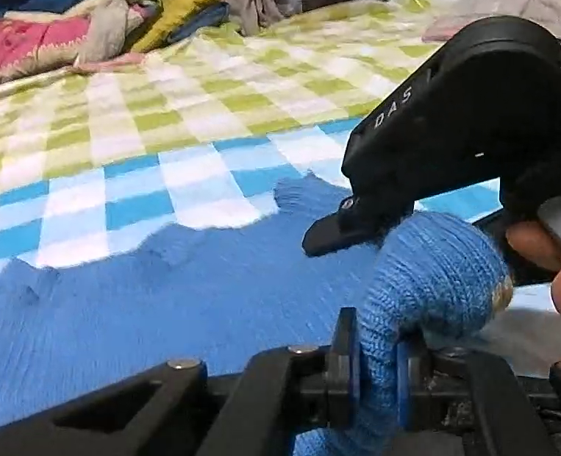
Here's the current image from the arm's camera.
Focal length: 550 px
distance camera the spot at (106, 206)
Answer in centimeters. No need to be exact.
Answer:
roughly 44 centimeters
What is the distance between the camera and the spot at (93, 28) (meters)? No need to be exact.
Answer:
roughly 1.51 meters
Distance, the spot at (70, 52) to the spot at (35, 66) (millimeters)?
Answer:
roughly 125 millimeters
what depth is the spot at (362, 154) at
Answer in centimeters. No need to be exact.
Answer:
roughly 19 centimeters
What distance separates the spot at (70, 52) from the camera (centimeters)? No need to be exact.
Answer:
roughly 146 centimeters
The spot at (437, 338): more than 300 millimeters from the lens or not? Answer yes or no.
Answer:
no
